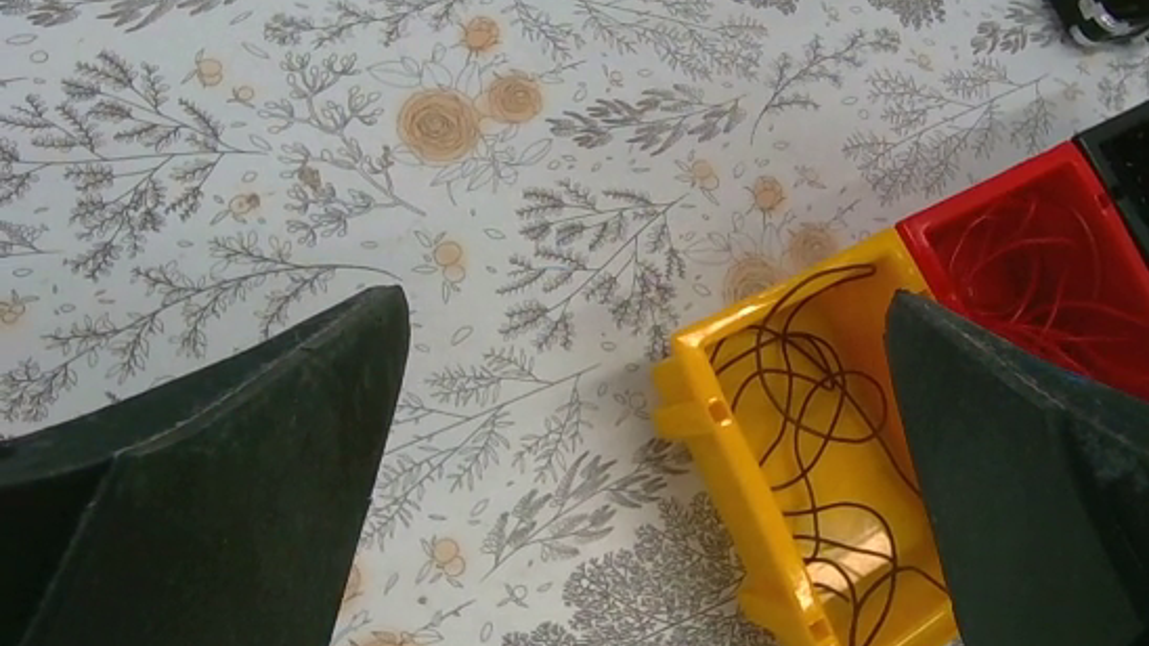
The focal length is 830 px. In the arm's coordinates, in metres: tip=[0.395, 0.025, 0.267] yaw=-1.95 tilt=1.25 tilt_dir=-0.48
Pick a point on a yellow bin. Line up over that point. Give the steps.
Yellow bin: pixel (789, 596)
Spot straight below the gripper: (503, 436)
Gap right in the picture ≈ 0.104 m
Gap up in the picture ≈ -0.063 m
Picture right, in the arm's axes = (cos(yaw), sin(yaw)) = (cos(-1.95), sin(-1.95)) = (-0.370, -0.929)
Picture up, in the arm's axes = (-sin(yaw), cos(yaw)) = (0.929, -0.370)
Move = gap right × picture right + gap up × picture up = 0.104 × (-0.370, -0.929) + (-0.063) × (0.929, -0.370) = (-0.097, -0.073) m
Target = tip + move = (0.395, 0.025) + (-0.097, -0.073) = (0.298, -0.048) m
Distance to move = √((-0.097)² + (-0.073)²) = 0.121 m
Lined up already (within 0.02 m)? 0.121 ≥ 0.02, so no
